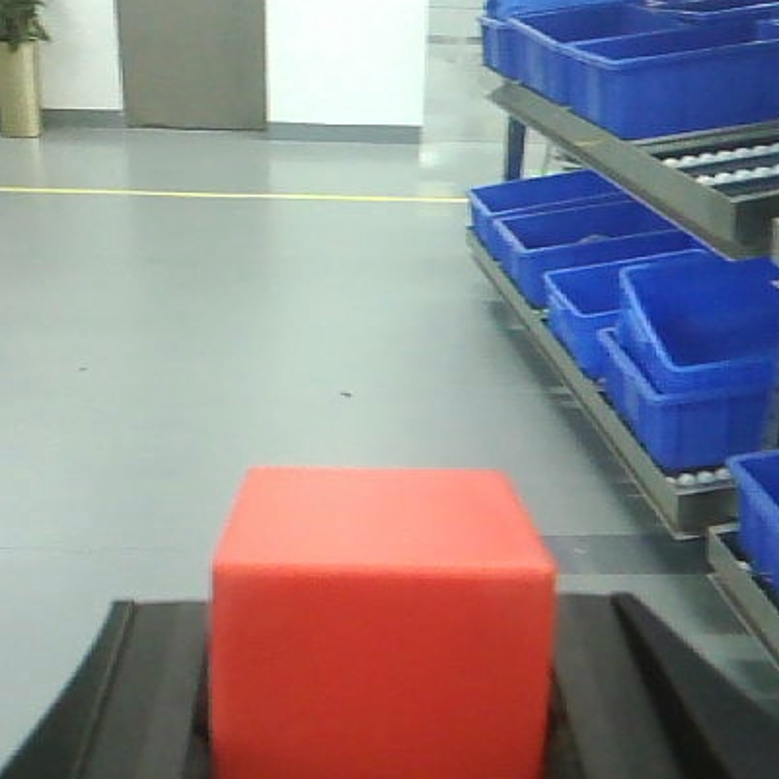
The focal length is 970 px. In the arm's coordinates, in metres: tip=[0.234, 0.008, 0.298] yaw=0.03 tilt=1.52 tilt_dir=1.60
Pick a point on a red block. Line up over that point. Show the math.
Red block: pixel (382, 659)
Spot straight below the gripper: (367, 644)
Gap right in the picture ≈ 0.002 m
Gap up in the picture ≈ -0.009 m
Picture right, in the arm's axes = (cos(yaw), sin(yaw)) = (cos(0.03), sin(0.03)) = (1.000, 0.030)
Picture up, in the arm's axes = (-sin(yaw), cos(yaw)) = (-0.030, 1.000)
Move = gap right × picture right + gap up × picture up = 0.002 × (1.000, 0.030) + (-0.009) × (-0.030, 1.000) = (0.002, -0.009) m
Goal = tip + move = (0.234, 0.008) + (0.002, -0.009) = (0.236, -0.001) m
Distance to move = √(0.002² + (-0.009)²) = 0.009 m
Already lined up (within 0.02 m)? 0.009 < 0.02, so yes
